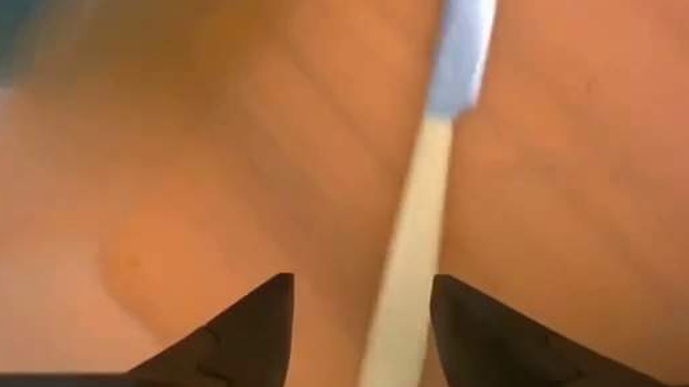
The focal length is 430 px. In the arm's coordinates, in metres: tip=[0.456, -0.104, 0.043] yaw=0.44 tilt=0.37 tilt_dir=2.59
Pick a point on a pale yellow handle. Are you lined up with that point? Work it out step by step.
Pale yellow handle: pixel (409, 295)
Where the gripper would land: (384, 266)
Error right in the image ≈ 0.009 m
Error up in the image ≈ -0.010 m
Image right, in the arm's axes = (cos(yaw), sin(yaw)) = (cos(0.44), sin(0.44)) = (0.905, 0.426)
Image up, in the arm's axes = (-sin(yaw), cos(yaw)) = (-0.426, 0.905)
Move = error right × image right + error up × image up = 0.009 × (0.905, 0.426) + (-0.010) × (-0.426, 0.905) = (0.012, -0.005) m
Goal = tip + move = (0.456, -0.104) + (0.012, -0.005) = (0.468, -0.109) m
Distance to move = √(0.012² + (-0.005)²) = 0.013 m
Lined up (within 0.02 m)? 0.013 < 0.02, so yes
